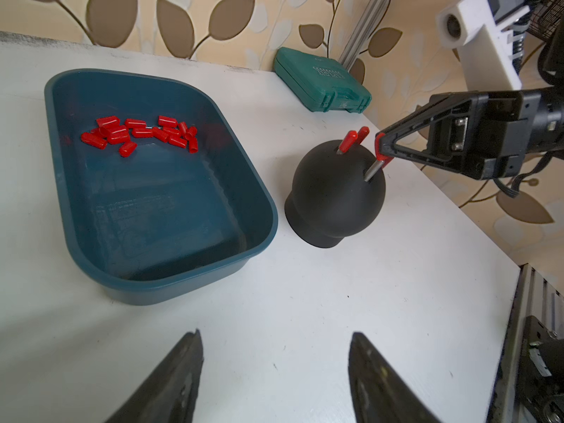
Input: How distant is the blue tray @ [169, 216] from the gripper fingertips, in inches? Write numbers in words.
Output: Eight inches
